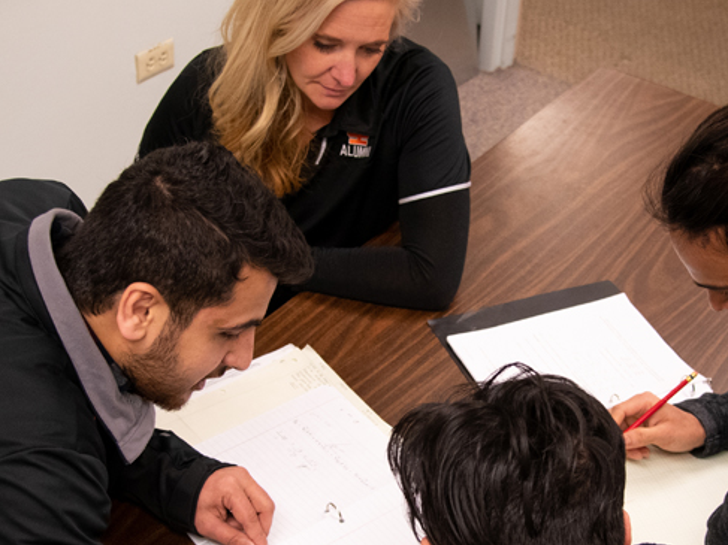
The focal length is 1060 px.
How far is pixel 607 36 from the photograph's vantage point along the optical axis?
409 centimetres

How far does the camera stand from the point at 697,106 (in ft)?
6.75

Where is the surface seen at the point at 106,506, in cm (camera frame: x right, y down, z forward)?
(-27, 24, 111)

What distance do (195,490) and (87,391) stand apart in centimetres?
18

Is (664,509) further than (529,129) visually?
No

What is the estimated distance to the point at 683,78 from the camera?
3825mm

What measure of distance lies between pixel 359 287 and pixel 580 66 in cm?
255

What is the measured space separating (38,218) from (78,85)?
1.69 m

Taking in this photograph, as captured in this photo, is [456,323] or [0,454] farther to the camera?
[456,323]

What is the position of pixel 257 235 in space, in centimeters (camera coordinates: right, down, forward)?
(-11, -4, 114)

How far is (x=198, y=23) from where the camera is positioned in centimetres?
302

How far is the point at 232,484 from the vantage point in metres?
1.26

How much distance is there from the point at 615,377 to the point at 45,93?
5.87 feet

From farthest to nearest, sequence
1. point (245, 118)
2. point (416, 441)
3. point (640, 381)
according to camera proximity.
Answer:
point (245, 118)
point (640, 381)
point (416, 441)

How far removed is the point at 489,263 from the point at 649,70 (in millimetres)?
2418

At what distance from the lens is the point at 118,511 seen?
4.22 ft

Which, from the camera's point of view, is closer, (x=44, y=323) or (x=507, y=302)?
(x=44, y=323)

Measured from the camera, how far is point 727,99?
11.9ft

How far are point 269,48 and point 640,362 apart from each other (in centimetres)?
75

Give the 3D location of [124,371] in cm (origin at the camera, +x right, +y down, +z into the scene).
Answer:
(-27, 11, 120)

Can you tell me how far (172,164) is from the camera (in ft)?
3.79

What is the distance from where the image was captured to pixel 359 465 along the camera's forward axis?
1327 millimetres

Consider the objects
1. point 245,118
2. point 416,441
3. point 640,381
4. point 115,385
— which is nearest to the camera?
point 416,441
